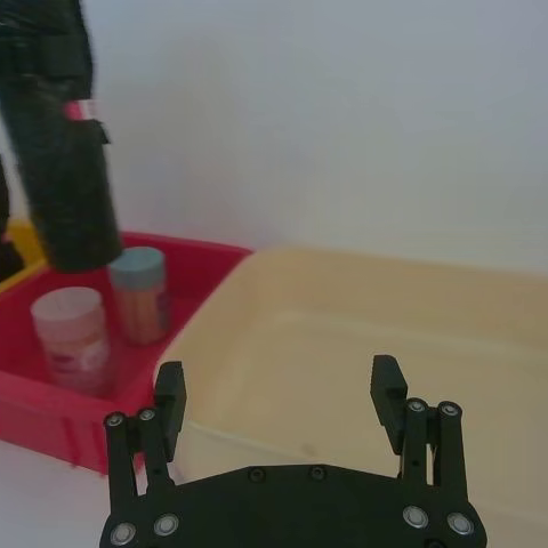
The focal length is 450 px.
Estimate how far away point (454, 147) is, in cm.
36.7
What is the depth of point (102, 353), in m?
0.35
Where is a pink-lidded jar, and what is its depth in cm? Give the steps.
Position in the image: (70, 324)
Opposite edges: (43, 348), (107, 337)
Size in the image = √((107 - 43)² + (348 - 337)²) = 65 px
Physical size ≈ 4.7 cm
Depth = focal length × physical size / size in the image = 450 × 4.7 / 65 = 32.5 cm
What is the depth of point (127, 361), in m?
0.40
